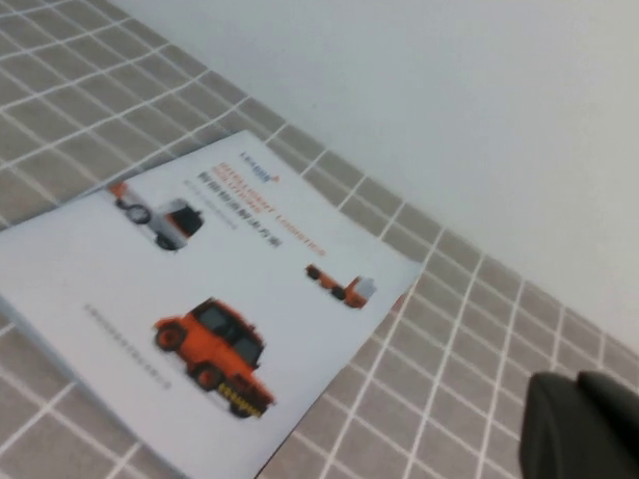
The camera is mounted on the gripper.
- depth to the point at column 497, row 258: 62.7 centimeters
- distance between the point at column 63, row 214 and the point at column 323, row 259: 19.6 centimeters
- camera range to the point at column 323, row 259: 50.5 centimeters
